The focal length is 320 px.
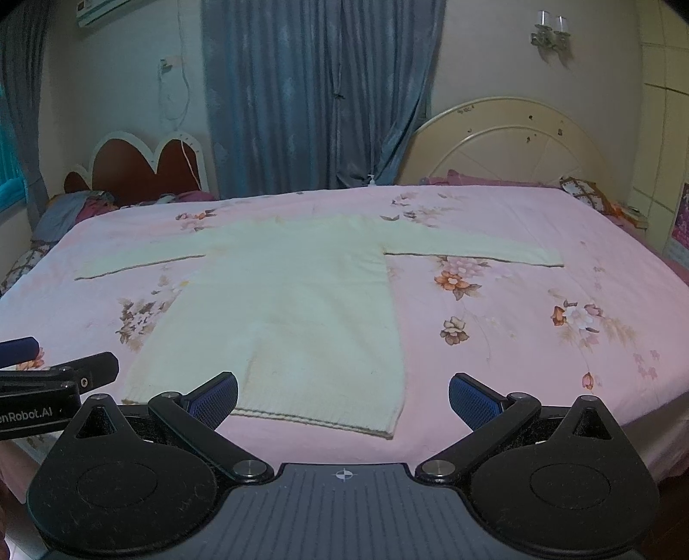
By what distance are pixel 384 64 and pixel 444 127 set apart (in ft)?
1.69

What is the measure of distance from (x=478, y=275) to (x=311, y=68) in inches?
63.61

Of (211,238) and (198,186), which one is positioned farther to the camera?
(198,186)

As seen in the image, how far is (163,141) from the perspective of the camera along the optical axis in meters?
1.69

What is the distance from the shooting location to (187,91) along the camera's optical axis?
1538 mm

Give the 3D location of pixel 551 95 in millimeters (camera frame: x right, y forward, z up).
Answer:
(1338, 1441, 1302)

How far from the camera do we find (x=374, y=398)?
30.1 cm

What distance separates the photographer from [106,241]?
2.212 ft

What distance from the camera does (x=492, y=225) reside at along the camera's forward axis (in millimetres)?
636

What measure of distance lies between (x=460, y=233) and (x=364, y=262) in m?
0.23

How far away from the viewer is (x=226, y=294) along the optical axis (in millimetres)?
461

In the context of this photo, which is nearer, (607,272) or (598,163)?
(607,272)

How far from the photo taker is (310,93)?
1.52 metres

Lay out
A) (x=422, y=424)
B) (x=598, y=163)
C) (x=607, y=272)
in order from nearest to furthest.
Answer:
(x=422, y=424), (x=607, y=272), (x=598, y=163)

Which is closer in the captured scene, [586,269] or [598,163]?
[586,269]

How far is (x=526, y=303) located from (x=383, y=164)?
1566 millimetres

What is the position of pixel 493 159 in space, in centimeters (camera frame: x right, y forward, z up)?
(93.4, 172.4, 86.6)

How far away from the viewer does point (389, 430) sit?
0.27 meters

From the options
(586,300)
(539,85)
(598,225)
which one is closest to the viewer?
(586,300)

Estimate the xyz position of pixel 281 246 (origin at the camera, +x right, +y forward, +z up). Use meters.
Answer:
(-0.119, 0.587, 0.095)

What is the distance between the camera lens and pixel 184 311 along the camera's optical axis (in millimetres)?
427

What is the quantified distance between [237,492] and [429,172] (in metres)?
2.00

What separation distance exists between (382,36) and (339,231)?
152.6 cm
